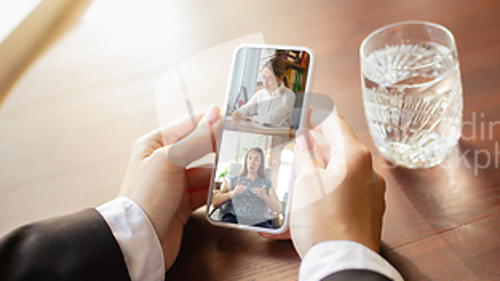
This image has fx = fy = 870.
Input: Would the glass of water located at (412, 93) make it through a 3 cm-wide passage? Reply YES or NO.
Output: NO
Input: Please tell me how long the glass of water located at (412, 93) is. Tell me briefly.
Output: 11.4 cm end to end.
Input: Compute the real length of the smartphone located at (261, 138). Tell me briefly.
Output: My estimate is 13.6 cm.
